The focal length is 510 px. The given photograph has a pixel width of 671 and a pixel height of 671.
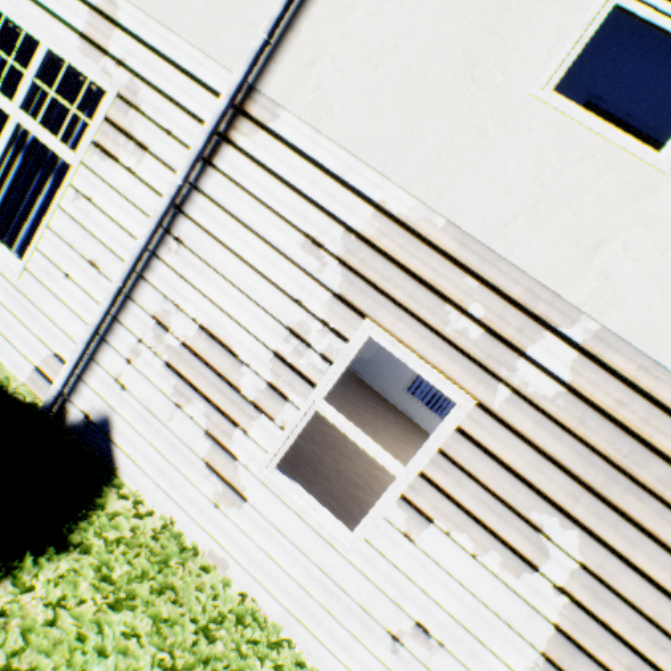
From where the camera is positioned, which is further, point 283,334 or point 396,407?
point 396,407

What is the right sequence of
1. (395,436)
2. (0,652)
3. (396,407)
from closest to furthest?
(0,652)
(395,436)
(396,407)

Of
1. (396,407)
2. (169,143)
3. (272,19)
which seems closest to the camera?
(272,19)

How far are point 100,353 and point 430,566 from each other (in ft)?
11.3

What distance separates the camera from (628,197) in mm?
3430

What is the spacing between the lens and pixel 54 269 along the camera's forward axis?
4.89 m

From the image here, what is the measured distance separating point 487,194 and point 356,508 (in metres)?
4.89

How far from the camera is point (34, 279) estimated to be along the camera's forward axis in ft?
16.3

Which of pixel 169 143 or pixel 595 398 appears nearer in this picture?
pixel 595 398

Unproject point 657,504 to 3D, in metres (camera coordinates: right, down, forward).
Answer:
(2.15, 1.14, 3.33)

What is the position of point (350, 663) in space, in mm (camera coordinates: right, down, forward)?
(122, 2654, 3944)

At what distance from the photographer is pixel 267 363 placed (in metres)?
4.20

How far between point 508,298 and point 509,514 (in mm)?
1558

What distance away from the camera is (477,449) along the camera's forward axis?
145 inches

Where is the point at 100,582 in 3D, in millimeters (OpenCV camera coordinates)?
(-1637, 1734, 3451)

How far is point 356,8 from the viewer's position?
402 centimetres

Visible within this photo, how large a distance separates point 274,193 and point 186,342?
1.47m

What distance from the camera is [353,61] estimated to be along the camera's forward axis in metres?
4.02

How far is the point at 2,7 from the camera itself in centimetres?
509

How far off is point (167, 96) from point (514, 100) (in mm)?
2861

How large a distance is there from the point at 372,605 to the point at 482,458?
147 centimetres

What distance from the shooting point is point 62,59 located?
5.25 meters

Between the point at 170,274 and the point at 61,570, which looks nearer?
the point at 61,570
